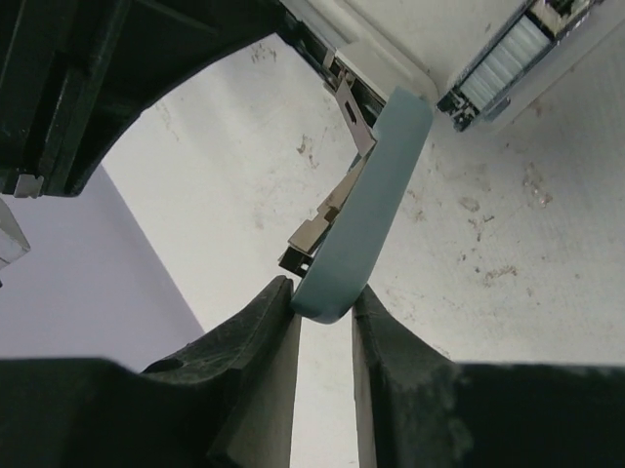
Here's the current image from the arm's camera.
Question: How far is the spot at <511, 297> from me, looking through this camera, in inches?
Answer: About 8.2 inches

Question: What distance separates the spot at <216, 113> from the camera, in inches?
Answer: About 12.1 inches

Question: Along the viewing direction, how far away is the spot at <375, 173>, in inches?
Answer: About 5.2 inches

Question: Which would the camera see as farther away: the spot at <458, 114> or the spot at <418, 180>?
Answer: The spot at <418, 180>

Question: Report the depth value at the spot at <211, 83>. Give it in inches.
Answer: About 11.5 inches

Question: What's the range from the camera to the spot at <592, 248>, in inches?
Answer: About 6.6 inches

